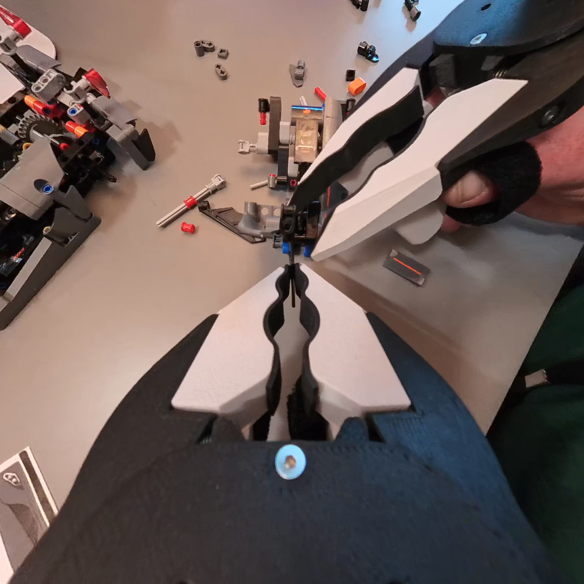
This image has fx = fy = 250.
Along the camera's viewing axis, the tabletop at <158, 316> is 18 centimeters out.
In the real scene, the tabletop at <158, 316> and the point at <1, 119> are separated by 18 centimeters, point to point.
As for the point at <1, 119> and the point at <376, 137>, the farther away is the point at <1, 119>.
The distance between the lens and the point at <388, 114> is 13 centimeters.
